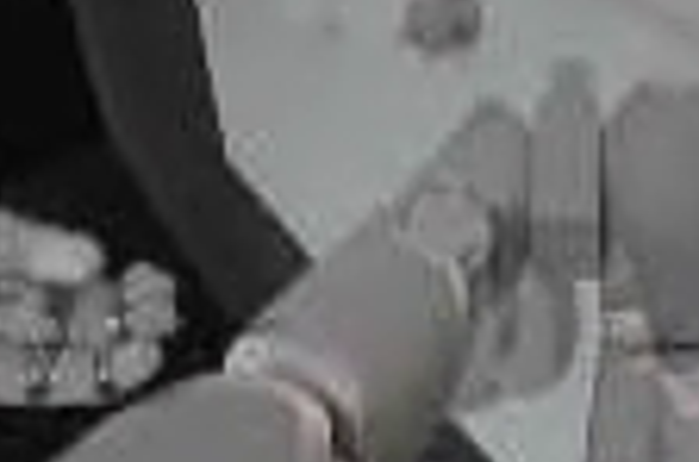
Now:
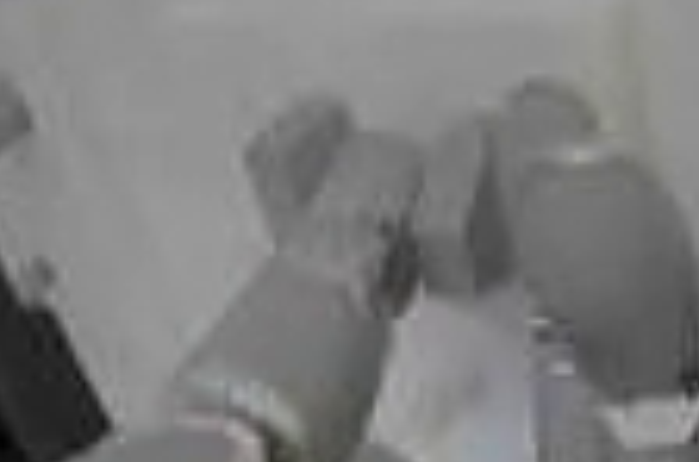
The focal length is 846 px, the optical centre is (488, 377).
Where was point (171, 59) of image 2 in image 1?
out of view
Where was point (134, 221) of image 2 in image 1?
out of view
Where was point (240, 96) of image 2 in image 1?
out of view
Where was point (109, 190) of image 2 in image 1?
out of view
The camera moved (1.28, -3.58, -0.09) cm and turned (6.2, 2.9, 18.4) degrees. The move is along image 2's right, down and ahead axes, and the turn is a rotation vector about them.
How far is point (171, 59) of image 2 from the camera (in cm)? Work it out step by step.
Same point in image 1: out of view, so can't triangulate
Estimated depth ≈ 18.0 cm
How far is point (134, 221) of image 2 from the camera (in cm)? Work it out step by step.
Same point in image 1: out of view, so can't triangulate
Estimated depth ≈ 23.8 cm
